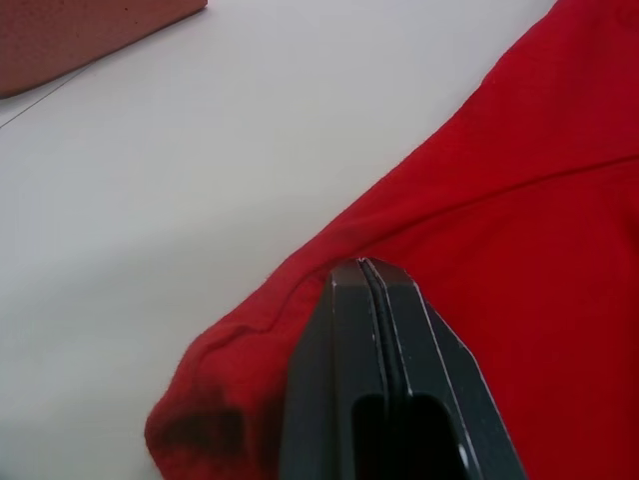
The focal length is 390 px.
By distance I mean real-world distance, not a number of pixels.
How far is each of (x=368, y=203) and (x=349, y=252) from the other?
0.017 meters

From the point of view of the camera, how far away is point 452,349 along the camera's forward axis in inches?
2.47

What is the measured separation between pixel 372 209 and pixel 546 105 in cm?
7.8

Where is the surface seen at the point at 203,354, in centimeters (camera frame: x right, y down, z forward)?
(-2.3, 2.3, 7.9)

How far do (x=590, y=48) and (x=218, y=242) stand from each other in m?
0.160

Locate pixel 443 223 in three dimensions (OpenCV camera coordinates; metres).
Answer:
(0.034, -0.004, 0.108)

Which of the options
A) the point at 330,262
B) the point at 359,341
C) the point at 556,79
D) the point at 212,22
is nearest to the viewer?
the point at 359,341

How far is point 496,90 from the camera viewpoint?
0.447 ft

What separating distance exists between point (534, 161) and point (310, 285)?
82 millimetres

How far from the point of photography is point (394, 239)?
0.349 ft

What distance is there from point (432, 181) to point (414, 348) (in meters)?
0.066

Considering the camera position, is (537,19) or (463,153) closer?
(463,153)

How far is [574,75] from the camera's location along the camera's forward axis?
0.470ft

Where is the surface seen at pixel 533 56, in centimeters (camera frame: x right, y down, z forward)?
(8.0, -6.8, 14.5)

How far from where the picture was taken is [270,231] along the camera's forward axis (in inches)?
4.53

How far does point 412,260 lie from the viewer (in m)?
0.105

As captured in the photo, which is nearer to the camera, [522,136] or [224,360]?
[224,360]

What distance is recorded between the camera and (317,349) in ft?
0.209

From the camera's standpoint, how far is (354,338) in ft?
0.205

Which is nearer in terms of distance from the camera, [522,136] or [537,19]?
[522,136]

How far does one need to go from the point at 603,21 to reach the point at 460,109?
0.089 m

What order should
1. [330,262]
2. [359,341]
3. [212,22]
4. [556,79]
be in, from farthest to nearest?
[212,22]
[556,79]
[330,262]
[359,341]

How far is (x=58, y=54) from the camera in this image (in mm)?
170
